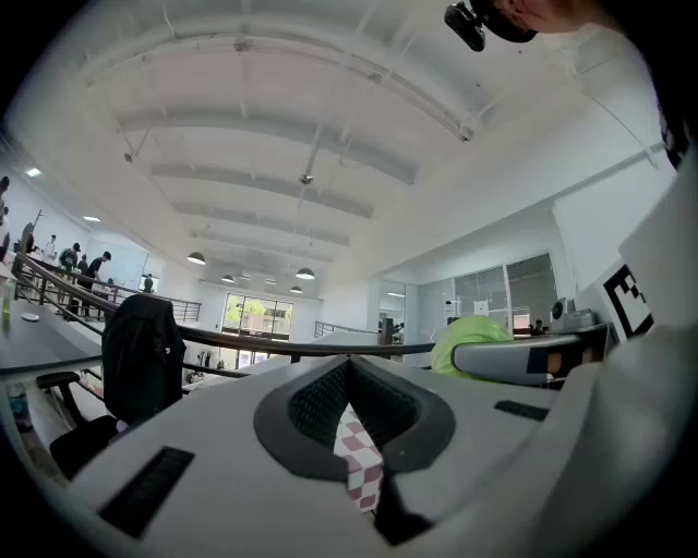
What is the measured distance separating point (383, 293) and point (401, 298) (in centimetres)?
61.2

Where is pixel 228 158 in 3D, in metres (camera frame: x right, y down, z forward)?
(-2.282, -2.274, 2.331)

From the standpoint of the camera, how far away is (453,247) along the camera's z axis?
2.04 m

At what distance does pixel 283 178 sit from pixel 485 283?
4782 millimetres

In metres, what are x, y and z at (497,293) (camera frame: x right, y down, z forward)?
(2.973, 0.334, 2.589)

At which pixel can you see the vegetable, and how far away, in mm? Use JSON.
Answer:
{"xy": [471, 340], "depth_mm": 126}

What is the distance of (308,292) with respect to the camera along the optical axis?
6.58 metres

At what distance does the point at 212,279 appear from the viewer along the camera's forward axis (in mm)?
5194

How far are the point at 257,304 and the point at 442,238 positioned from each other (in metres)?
6.01

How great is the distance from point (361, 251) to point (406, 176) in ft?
6.73

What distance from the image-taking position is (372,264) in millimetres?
3530

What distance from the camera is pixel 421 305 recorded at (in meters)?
4.28

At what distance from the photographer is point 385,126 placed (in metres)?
1.72

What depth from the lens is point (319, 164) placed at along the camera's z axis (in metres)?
2.57

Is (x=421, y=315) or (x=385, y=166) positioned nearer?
(x=385, y=166)

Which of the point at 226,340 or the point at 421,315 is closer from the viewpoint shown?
the point at 226,340

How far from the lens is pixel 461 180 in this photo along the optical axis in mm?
1665

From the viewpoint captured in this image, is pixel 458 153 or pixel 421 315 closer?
pixel 458 153
